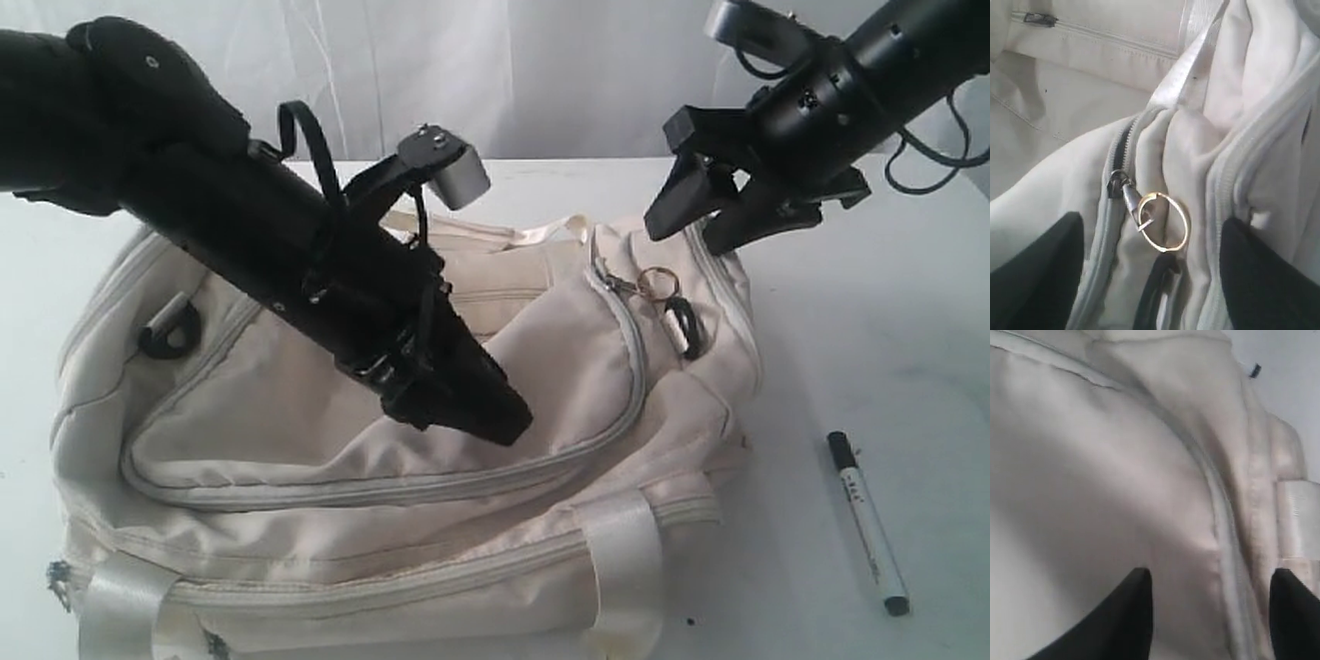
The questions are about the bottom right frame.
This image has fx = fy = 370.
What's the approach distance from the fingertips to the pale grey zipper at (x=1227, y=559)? 4.2 cm
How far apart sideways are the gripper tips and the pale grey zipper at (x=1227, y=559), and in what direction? right by 0.7 cm
